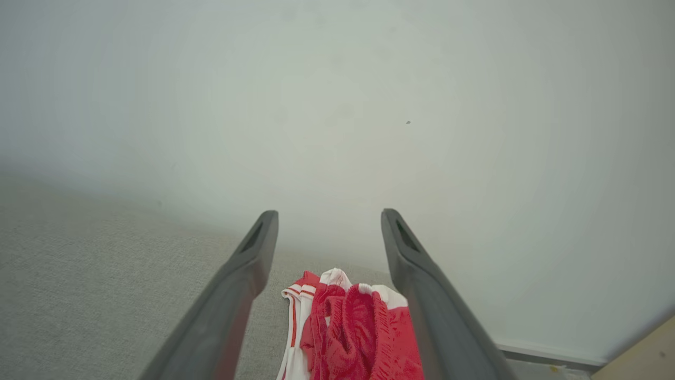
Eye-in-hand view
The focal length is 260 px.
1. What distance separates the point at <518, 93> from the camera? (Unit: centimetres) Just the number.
40.2
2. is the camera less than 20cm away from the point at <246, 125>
No
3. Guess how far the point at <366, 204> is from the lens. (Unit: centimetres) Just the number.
50.1
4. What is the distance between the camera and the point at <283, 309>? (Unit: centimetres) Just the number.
28.3
